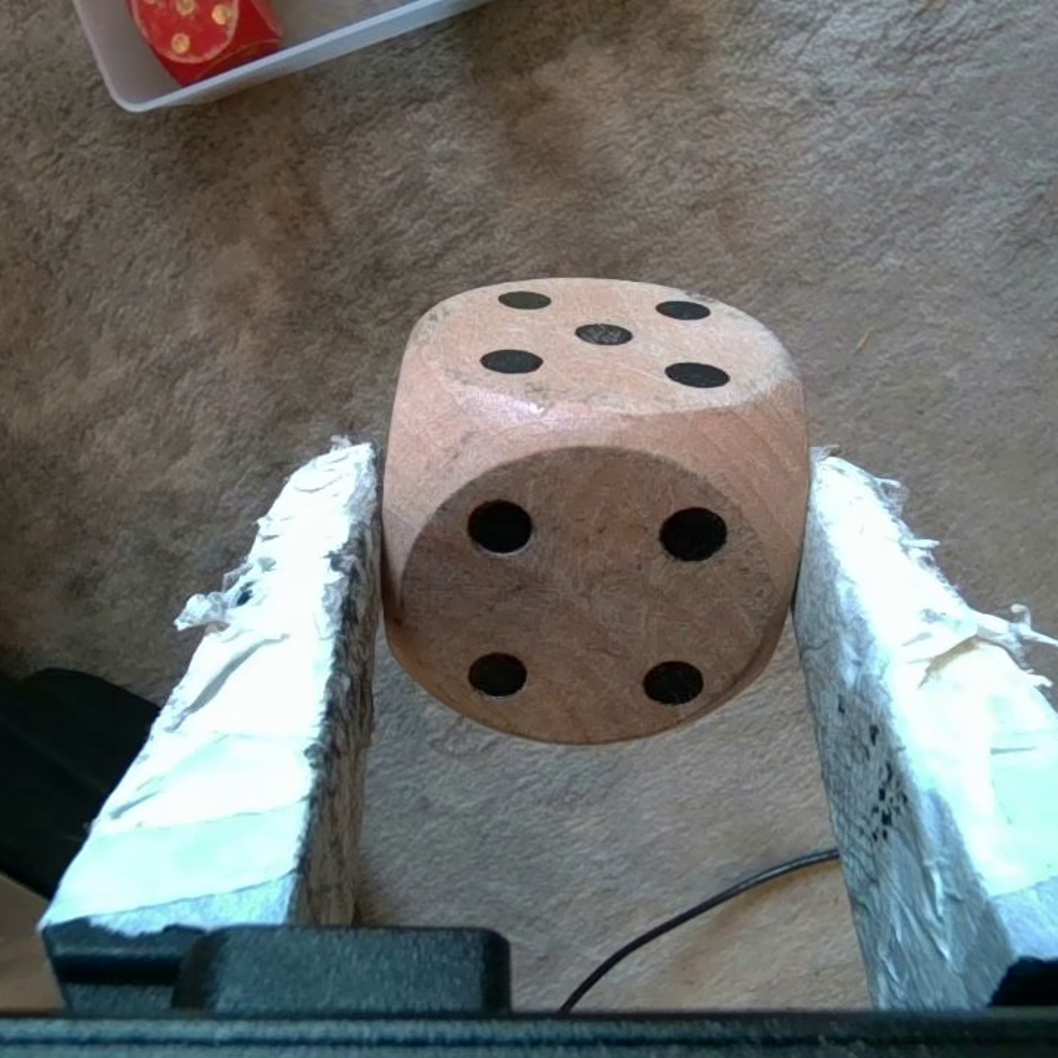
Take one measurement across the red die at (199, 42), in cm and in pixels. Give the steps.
Actual size ≈ 5.6 cm
Edge pixels: (147, 42), (279, 42)
Size in the image = 279 - 147 = 132 px
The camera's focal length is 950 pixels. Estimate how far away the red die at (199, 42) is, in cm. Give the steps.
Distance = focal length · actual size / size in the image = 950 · 5.6 / 132 = 40.3 cm
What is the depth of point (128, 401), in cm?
50.3
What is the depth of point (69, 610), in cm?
53.8
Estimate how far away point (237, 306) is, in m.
0.487
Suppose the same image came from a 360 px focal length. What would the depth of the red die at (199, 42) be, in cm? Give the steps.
Distance = focal length · actual size / size in the image = 360 · 5.6 / 132 = 15.3 cm
